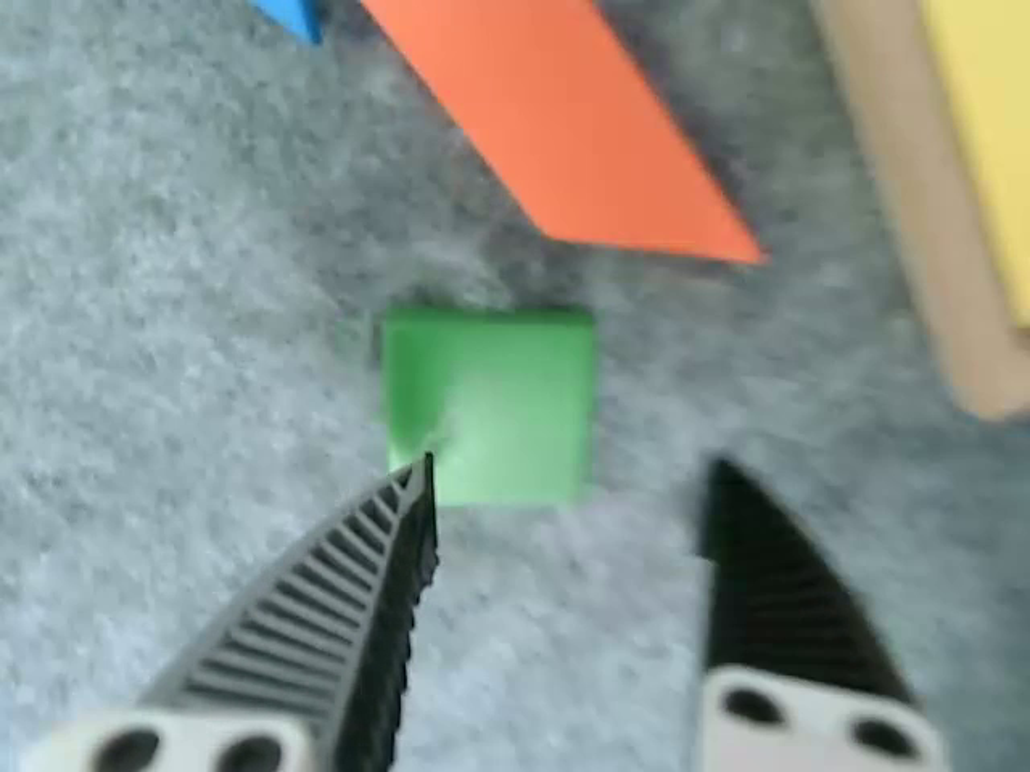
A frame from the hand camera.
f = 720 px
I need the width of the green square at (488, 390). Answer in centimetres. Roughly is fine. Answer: I'd estimate 4 cm.
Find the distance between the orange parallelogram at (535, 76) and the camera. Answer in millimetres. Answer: The camera is 104 mm from the orange parallelogram at (535, 76).
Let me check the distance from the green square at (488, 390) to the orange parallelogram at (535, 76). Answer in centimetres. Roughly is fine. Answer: I'd say 5 cm.
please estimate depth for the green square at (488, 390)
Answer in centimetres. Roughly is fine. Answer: It's 12 cm away.
